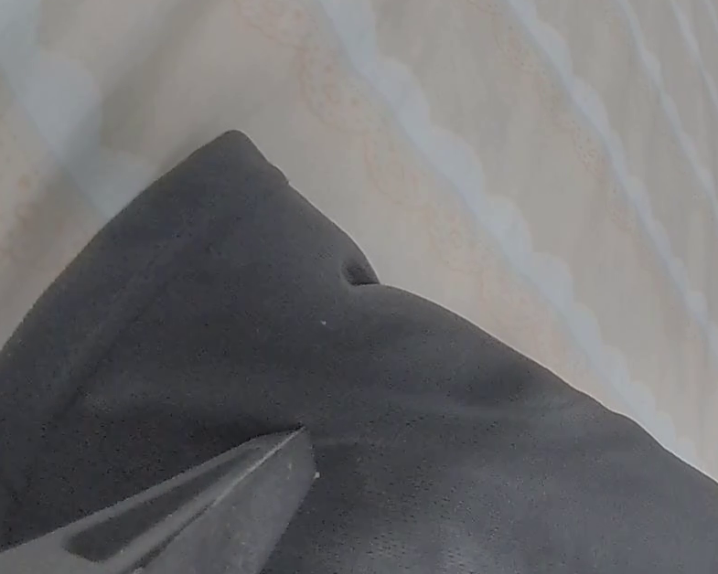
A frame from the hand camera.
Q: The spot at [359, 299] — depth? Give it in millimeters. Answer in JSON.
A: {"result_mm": 122}
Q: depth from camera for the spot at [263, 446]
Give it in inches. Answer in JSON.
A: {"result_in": 3.8}
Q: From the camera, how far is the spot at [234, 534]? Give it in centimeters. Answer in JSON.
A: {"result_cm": 8.2}
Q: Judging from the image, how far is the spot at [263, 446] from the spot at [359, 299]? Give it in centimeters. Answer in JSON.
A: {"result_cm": 4.3}
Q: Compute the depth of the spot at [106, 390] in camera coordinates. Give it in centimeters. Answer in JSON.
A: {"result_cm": 10.0}
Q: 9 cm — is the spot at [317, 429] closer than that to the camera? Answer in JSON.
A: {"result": false}
